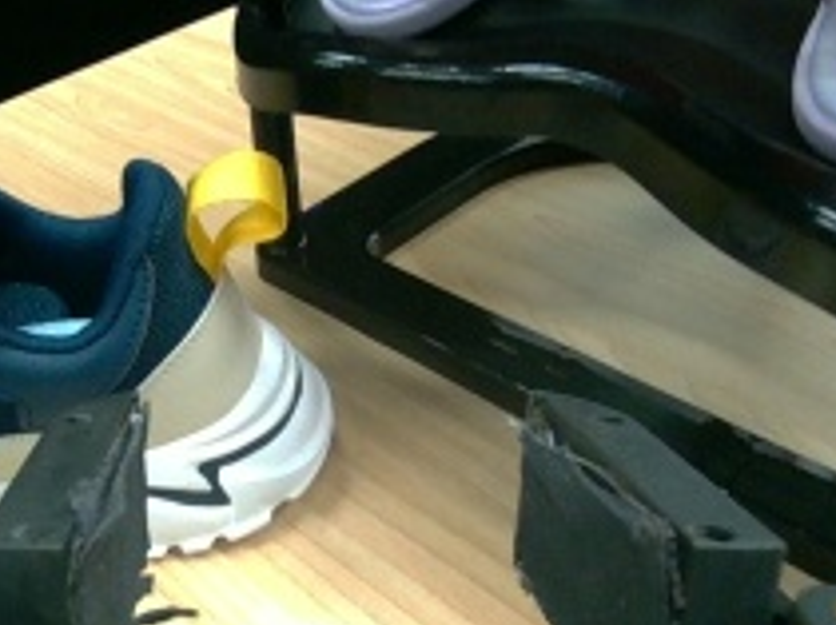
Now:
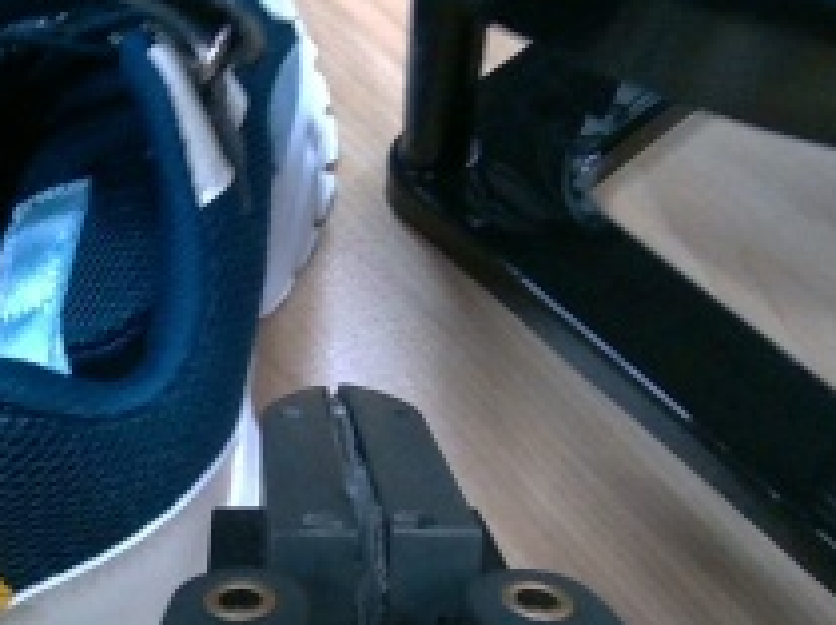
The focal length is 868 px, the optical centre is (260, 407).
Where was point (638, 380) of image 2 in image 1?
[404, 330]
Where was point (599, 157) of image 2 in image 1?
[378, 237]
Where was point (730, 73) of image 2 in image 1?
[367, 107]
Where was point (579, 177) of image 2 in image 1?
[366, 245]
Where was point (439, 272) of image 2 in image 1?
[291, 304]
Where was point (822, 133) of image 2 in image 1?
[407, 126]
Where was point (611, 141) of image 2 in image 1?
[385, 230]
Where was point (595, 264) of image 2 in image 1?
[376, 281]
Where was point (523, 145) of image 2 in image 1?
[334, 233]
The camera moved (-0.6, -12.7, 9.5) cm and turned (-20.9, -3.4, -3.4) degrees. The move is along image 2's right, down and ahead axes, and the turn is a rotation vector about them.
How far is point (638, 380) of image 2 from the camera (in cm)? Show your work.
Match in image 1: (404, 330)
Lens distortion: small
Corrected for the turn = (404, 330) rotated by (20.9, 3.4, 3.4) degrees = (492, -7)
Parallax in y = -7 - 380 = -387 px
Pixels from centre = -7 - 407 = -414 px
Depth = (focal length × move down - pixels from centre × move ahead) / parallax = (868 × (-12.7) - (-414) × 9.5) / (-387) = (-11023.6 - (-3933)) / (-387) = -7090.6 / (-387) = 18.3 cm
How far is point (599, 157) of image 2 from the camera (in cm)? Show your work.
Match in image 1: (378, 237)
Lens distortion: small
Corrected for the turn = (378, 237) rotated by (20.9, 3.4, 3.4) degrees = (476, -128)
Parallax in y = -128 - 157 = -285 px
Pixels from centre = -128 - 407 = -535 px
Depth = (focal length × move down - pixels from centre × move ahead) / parallax = (868 × (-12.7) - (-535) × 9.5) / (-285) = (-11023.6 - (-5082.5)) / (-285) = -5941.1 / (-285) = 20.8 cm
